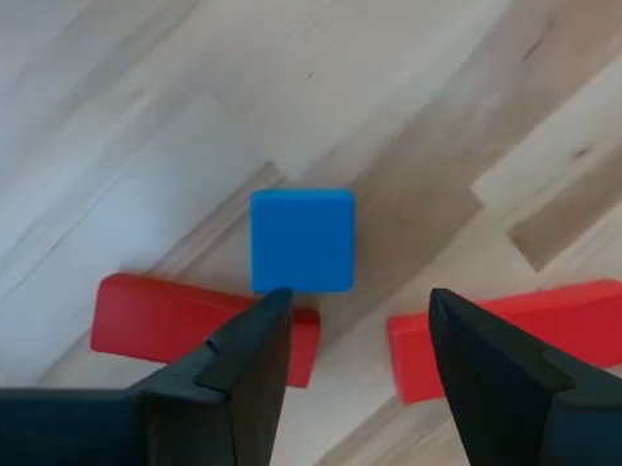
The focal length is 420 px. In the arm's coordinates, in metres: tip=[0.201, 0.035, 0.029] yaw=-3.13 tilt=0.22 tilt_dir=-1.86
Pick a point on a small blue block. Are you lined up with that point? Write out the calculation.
Small blue block: at (302, 218)
Going straight down, the gripper lands at: (357, 288)
Error right in the picture ~ -0.017 m
Error up in the picture ~ 0.022 m
Picture right, in the arm's axes = (cos(yaw), sin(yaw)) = (cos(-3.13), sin(-3.13)) = (-1.000, -0.012)
Picture up, in the arm's axes = (-sin(yaw), cos(yaw)) = (0.012, -1.000)
Move = error right * picture right + error up * picture up = -0.017 * (-1.000, -0.012) + 0.022 * (0.012, -1.000) = (0.017, -0.022) m
Goal = tip + move = (0.201, 0.035) + (0.017, -0.022) = (0.218, 0.013) m
Distance to move = sqrt(0.017**2 + (-0.022)**2) = 0.028 m
Lined up (within 0.02 m)? 0.028 >= 0.02, so no
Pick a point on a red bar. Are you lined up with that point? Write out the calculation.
Red bar: at (158, 316)
Going straight down, the gripper lands at: (357, 288)
Error right in the picture ~ -0.065 m
Error up in the picture ~ -0.010 m
Picture right, in the arm's axes = (cos(yaw), sin(yaw)) = (cos(-3.13), sin(-3.13)) = (-1.000, -0.012)
Picture up, in the arm's axes = (-sin(yaw), cos(yaw)) = (0.012, -1.000)
Move = error right * picture right + error up * picture up = -0.065 * (-1.000, -0.012) + (-0.010) * (0.012, -1.000) = (0.065, 0.011) m
Goal = tip + move = (0.201, 0.035) + (0.065, 0.011) = (0.266, 0.046) m
Distance to move = sqrt(0.065**2 + 0.011**2) = 0.066 m
Lined up (within 0.02 m)? 0.066 >= 0.02, so no
